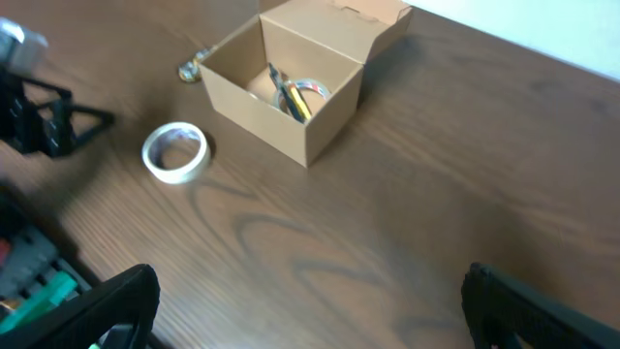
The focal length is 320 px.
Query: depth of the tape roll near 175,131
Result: 483 mm
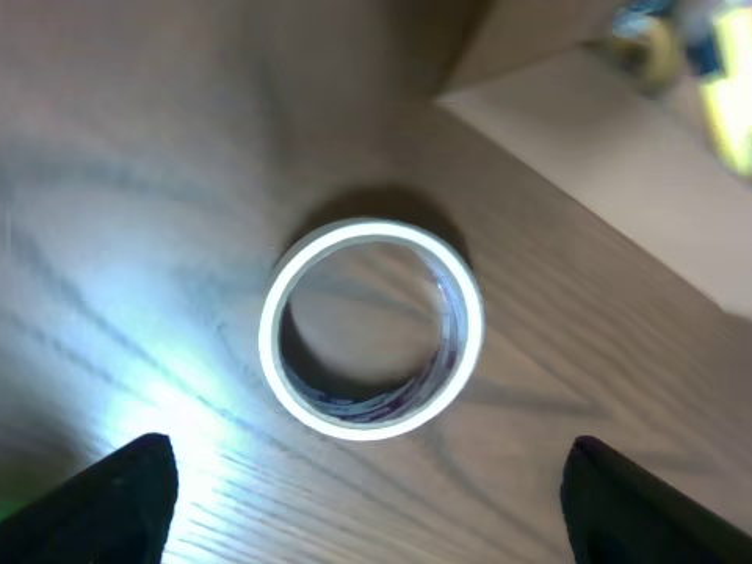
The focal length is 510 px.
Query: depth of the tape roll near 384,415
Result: 217 mm
